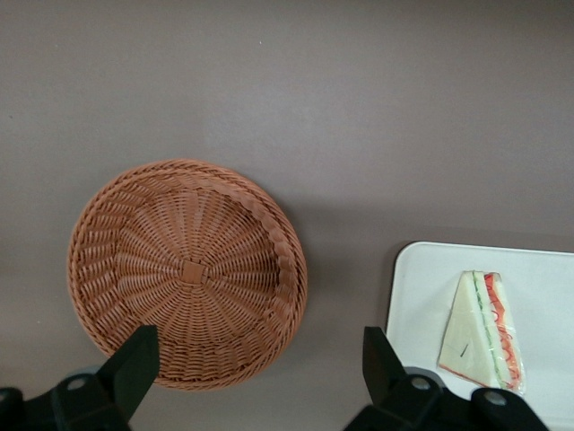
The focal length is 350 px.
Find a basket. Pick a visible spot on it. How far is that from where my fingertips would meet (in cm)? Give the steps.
Where the fingertips would meet: pixel (263, 331), depth ~ 16.3 cm
Basket: pixel (182, 247), depth ~ 45.5 cm
Forward = object depth - fingertip depth = 45.5 - 16.3 = 29.2 cm
Right of the fingertips ~ -12.8 cm
Down from the fingertips ~ -1.7 cm
Distance = sqrt(forward**2 + right**2 + down**2) = sqrt(29.2**2 + (-12.8)**2 + (-1.7)**2) = 31.9 cm
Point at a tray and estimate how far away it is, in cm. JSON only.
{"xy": [536, 277], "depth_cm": 46.7}
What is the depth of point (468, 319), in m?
0.43
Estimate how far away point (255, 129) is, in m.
0.44
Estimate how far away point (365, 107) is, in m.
0.43
